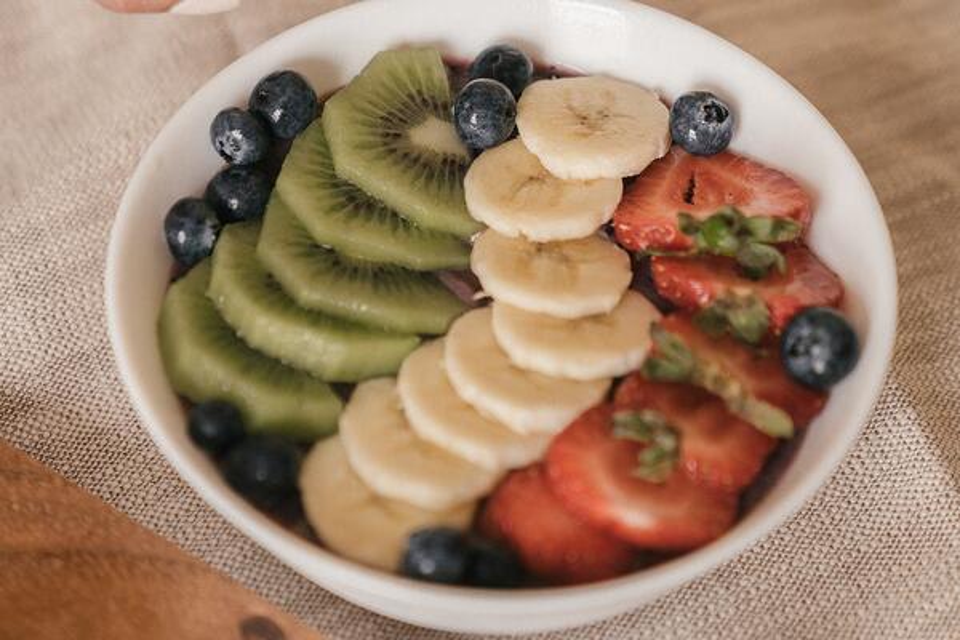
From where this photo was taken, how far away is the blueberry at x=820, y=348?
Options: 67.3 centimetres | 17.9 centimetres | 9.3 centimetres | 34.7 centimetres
34.7 centimetres
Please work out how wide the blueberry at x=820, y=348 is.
1.5 centimetres
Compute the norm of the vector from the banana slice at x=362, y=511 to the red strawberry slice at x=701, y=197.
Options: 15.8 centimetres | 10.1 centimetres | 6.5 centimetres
10.1 centimetres
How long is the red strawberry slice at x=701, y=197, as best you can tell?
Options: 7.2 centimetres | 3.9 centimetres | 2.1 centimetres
3.9 centimetres
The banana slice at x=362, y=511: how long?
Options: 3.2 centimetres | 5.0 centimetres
3.2 centimetres
